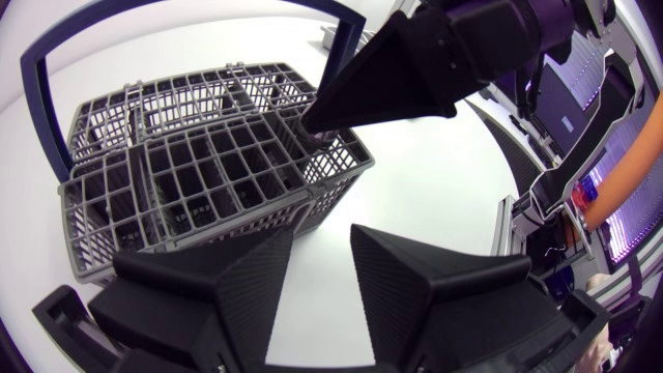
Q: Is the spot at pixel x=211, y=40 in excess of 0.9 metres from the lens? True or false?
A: False
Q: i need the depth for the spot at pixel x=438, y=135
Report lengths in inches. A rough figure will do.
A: ~20 inches
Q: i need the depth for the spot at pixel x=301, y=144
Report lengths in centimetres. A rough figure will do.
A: ~16 centimetres
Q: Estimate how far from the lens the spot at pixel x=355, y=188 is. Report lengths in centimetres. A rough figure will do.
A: ~32 centimetres
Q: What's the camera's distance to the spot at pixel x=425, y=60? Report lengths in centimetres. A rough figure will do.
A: ~8 centimetres
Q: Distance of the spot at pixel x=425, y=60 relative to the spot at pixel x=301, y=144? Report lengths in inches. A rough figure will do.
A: ~4 inches
